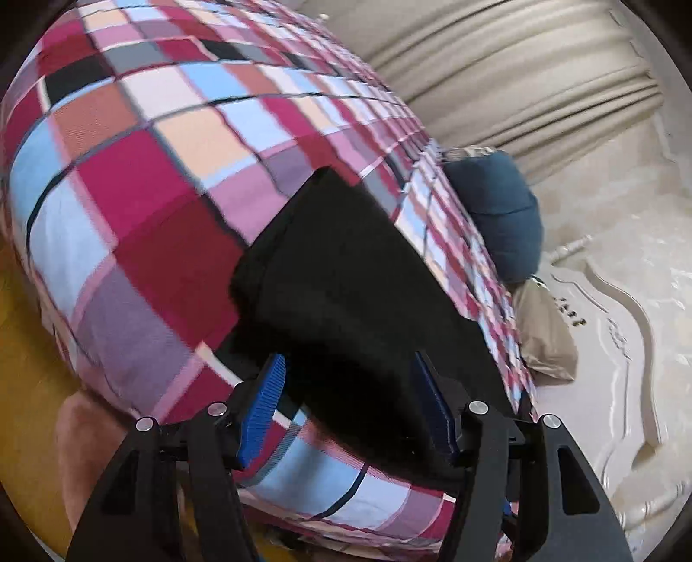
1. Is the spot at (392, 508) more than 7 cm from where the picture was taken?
yes
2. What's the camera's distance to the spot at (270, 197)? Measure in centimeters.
The depth is 17.8 cm.
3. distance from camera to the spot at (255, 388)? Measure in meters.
Looks like 0.084 m.
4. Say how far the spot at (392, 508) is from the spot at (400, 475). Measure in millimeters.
About 35 mm apart.
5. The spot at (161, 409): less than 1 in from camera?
no
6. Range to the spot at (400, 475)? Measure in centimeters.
Maybe 17.8 cm.
